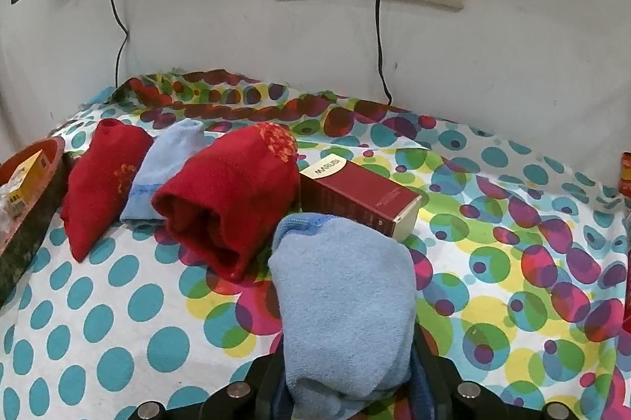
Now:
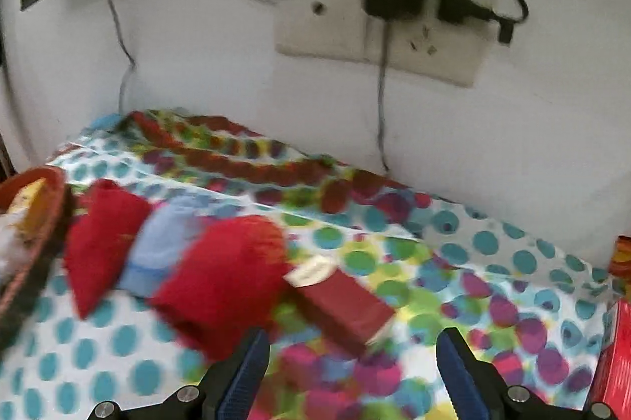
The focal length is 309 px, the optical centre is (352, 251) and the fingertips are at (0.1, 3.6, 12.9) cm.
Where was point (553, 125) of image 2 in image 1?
[544, 41]
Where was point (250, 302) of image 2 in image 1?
[261, 196]
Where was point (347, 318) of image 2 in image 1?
[368, 202]
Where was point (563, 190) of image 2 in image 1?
[562, 105]
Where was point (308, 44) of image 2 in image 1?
out of view
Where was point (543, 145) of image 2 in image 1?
[537, 61]
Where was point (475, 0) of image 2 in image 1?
out of view
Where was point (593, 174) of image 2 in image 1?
[588, 88]
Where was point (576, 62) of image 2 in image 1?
out of view
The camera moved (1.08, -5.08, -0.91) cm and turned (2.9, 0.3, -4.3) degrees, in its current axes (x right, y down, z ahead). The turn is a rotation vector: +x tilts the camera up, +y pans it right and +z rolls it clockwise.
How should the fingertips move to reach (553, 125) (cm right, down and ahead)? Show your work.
Same point in image 1: (544, 41)
Lens distortion: too large to triangulate
Depth by eye ≈ 18.7 cm
Right of the camera ≈ 15.5 cm
Down from the camera ≈ -9.8 cm
Offset = (right, down, depth) − fingertips = (15.5, -9.8, 18.7) − (0.1, 3.6, 12.9) = (15.4, -13.4, 5.8) cm
Would the fingertips close on that exact spot? no
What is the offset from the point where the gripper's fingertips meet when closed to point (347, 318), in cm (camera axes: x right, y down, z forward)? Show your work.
Same point in image 1: (368, 202)
Lens distortion: small
With the camera's turn undone = (368, 202) rotated by (-2.9, -0.3, 4.3) degrees = (369, 219)
Parallax in y = 219 − 318 = -99 px
Pixels from centre = 219 − 251 = -32 px
Depth = (focal length × move down − pixels from centre × move ahead) / parallax = (309 × (-5.08) − (-32) × (-0.91)) / (-99) = (-1569.72 − 29.12) / (-99) = -1598.84 / (-99) = 16.1 cm
Right of the camera = (x − centre x) × depth / focal length = (347 − 352) × 16.1 / 309 = -0.3 cm
Down from the camera = (y − centre y) × depth / focal length = (318 − 251) × 16.1 / 309 = 3.5 cm
Offset = (right, down, depth) − fingertips = (-0.3, 3.5, 16.1) − (0.1, 3.6, 12.9) = (-0.4, -0.1, 3.2) cm
Would the fingertips close on that exact spot? no
